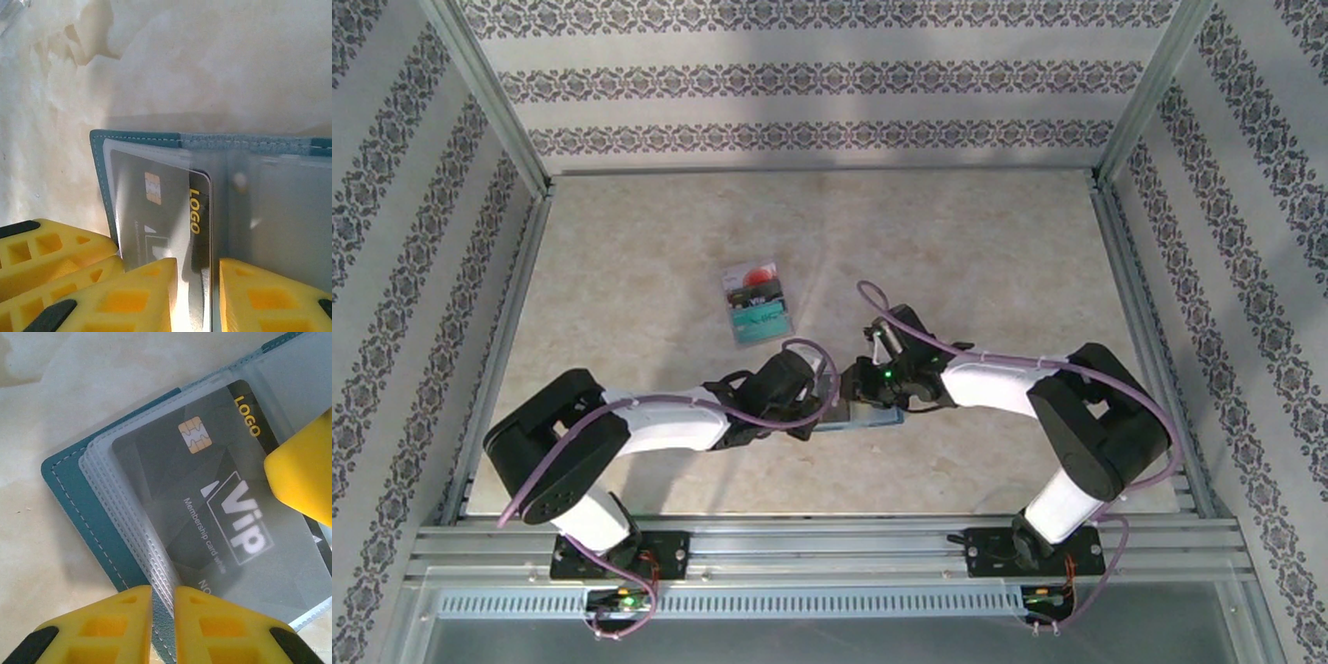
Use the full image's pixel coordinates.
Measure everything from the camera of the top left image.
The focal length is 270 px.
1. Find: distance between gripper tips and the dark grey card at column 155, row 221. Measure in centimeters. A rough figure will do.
2 cm
